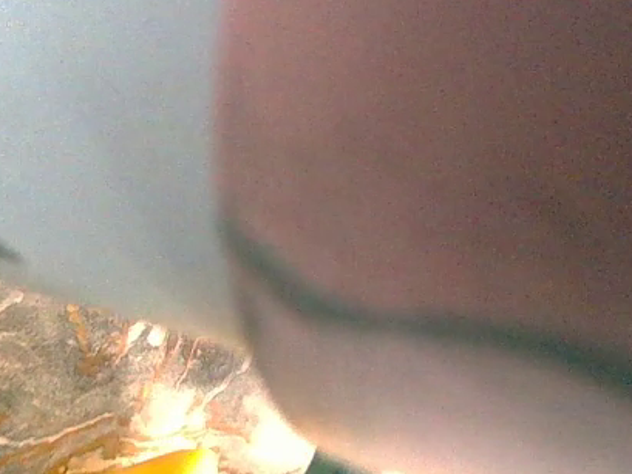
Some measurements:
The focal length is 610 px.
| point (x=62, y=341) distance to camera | 85 millimetres. |
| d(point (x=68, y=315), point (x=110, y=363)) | 12 millimetres. |
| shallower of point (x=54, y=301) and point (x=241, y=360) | Point (x=54, y=301). |
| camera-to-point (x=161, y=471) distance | 82 millimetres. |
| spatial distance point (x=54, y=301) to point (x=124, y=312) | 13 millimetres. |
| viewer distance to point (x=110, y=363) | 94 millimetres. |
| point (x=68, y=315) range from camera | 86 millimetres. |
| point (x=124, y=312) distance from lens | 95 millimetres. |
